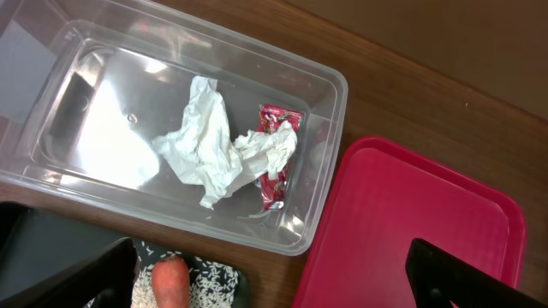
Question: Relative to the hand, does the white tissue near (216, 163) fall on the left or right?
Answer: Left.

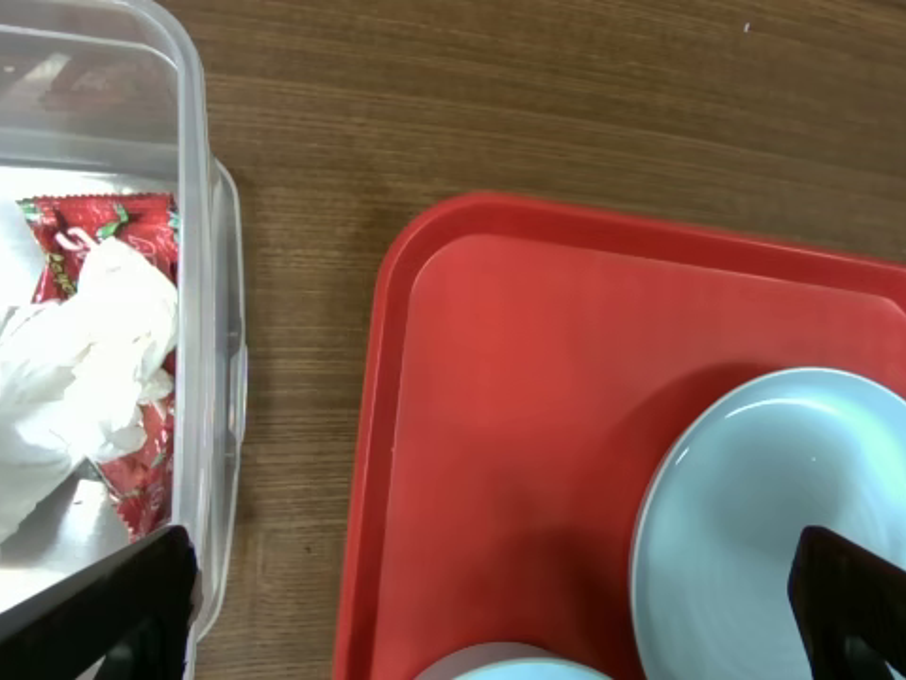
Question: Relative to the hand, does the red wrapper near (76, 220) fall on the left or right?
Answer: Left.

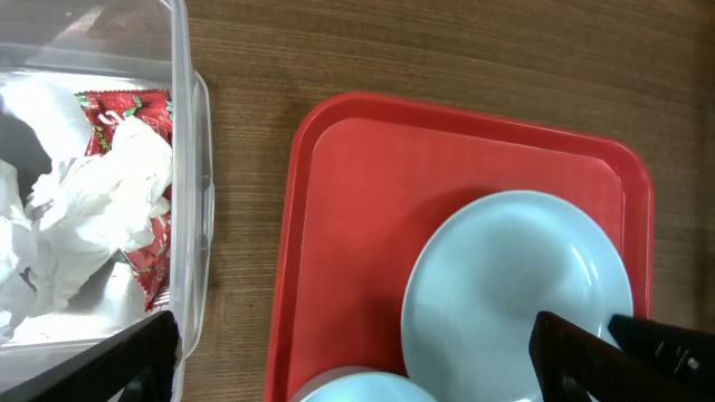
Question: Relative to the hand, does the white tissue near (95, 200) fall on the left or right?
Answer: Left.

